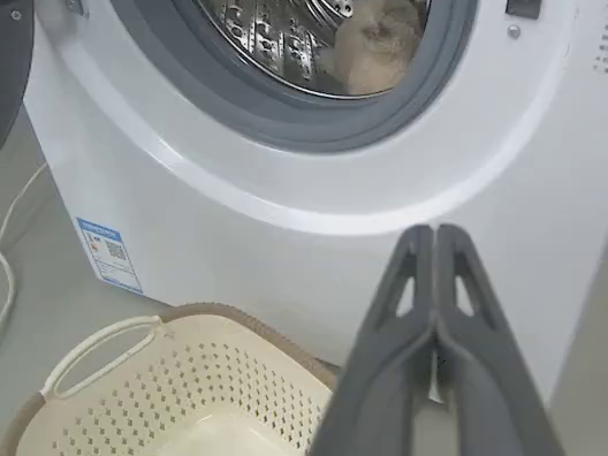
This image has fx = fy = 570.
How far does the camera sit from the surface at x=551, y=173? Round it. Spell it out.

thirty-eight centimetres

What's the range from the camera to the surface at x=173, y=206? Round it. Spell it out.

sixty-four centimetres

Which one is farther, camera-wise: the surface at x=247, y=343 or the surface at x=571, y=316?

the surface at x=247, y=343

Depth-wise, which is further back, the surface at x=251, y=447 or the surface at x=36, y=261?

the surface at x=36, y=261

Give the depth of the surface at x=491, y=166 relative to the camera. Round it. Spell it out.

forty-two centimetres

